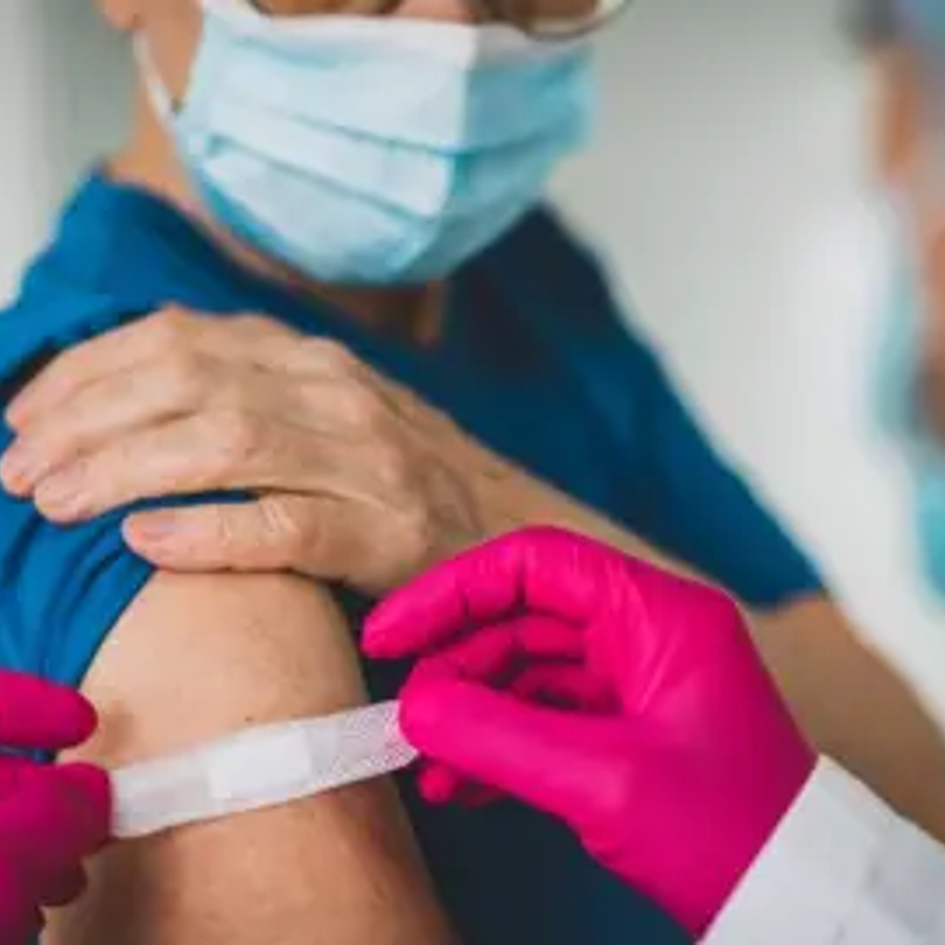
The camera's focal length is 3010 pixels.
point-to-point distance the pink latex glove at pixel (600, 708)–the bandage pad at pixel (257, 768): 0.101 metres
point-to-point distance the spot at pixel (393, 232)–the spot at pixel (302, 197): 0.030 metres
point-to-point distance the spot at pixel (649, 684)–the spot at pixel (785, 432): 0.226 metres
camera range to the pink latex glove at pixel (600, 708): 0.813 metres
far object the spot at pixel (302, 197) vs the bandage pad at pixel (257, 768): the spot at pixel (302, 197)
